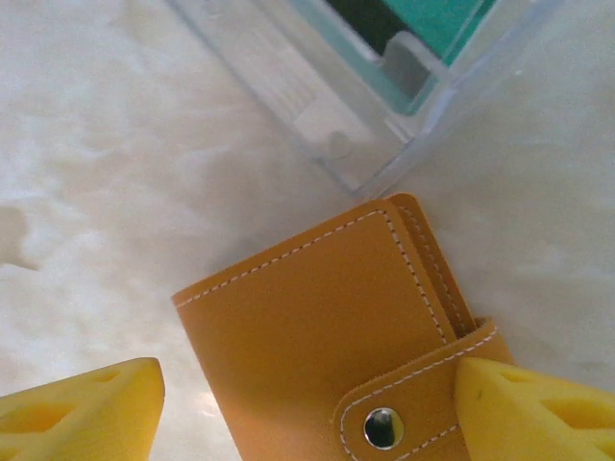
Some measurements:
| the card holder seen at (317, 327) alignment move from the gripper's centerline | 0.2 cm to the right, 1.2 cm up |
